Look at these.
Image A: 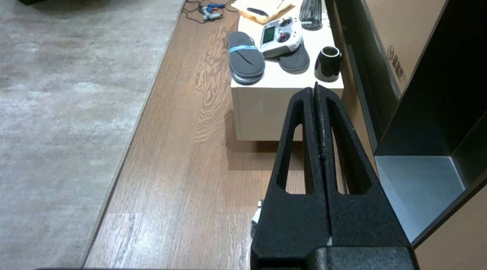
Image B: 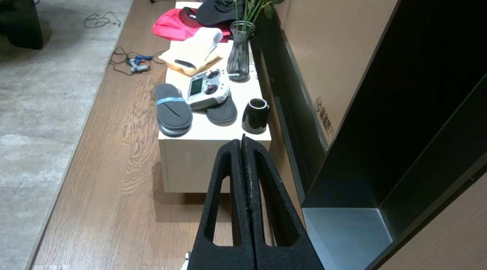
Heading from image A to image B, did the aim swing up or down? up
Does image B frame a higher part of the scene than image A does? yes
